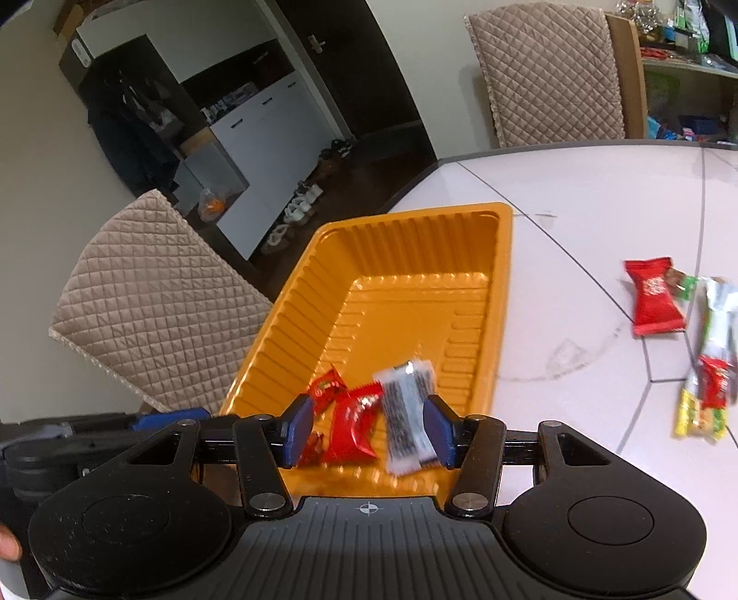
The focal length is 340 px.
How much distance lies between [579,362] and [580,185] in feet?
0.848

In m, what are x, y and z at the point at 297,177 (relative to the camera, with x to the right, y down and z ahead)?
(-0.552, -1.085, 2.459)

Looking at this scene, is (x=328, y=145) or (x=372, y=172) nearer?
(x=372, y=172)

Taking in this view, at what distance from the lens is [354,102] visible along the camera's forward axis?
263.2 cm

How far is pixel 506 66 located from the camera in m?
0.755

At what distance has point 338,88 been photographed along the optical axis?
2561 mm

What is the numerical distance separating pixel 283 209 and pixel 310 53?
5.059ft

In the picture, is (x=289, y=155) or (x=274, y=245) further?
(x=289, y=155)

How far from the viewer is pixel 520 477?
0.207 metres

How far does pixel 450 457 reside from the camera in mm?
94

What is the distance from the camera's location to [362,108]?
104.62 inches

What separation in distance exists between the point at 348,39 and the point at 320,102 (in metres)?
0.659

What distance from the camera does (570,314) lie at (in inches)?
10.53

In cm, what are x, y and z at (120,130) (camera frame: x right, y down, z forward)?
(-145.6, -110.4, 139.3)

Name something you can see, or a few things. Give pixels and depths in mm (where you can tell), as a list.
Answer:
- white table [577,199]: 346 mm
- clear packet [406,416]

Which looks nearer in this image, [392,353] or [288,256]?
[392,353]

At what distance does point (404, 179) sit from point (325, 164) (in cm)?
87.4

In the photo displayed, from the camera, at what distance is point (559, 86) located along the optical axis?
0.736m
